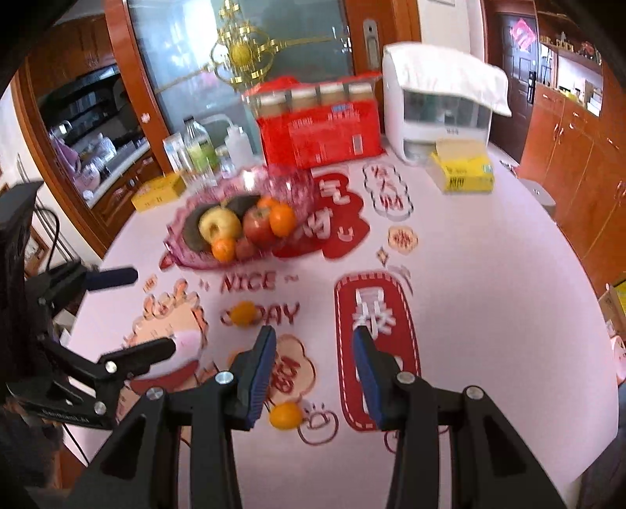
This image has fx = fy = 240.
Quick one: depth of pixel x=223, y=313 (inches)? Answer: 12.7 inches.
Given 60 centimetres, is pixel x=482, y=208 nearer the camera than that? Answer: Yes.
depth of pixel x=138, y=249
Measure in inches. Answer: 18.5 inches.
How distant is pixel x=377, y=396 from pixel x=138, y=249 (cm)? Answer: 60.7 centimetres.
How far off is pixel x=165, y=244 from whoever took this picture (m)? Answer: 0.332 metres.
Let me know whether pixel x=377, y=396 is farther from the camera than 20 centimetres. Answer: No.
